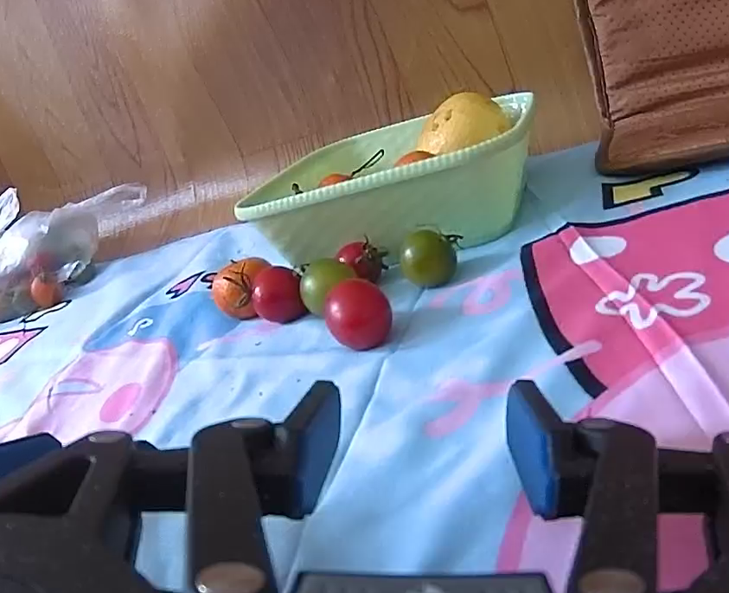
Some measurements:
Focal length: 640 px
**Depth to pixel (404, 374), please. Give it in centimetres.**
Maybe 24.5 centimetres.

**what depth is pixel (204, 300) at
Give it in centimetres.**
Somewhere near 39.9 centimetres.

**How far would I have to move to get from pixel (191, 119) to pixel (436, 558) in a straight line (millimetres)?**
My estimate is 529 millimetres.

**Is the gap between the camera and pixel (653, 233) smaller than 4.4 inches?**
no

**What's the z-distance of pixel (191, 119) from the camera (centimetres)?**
Roughly 59.4 centimetres.

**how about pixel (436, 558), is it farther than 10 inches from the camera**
no

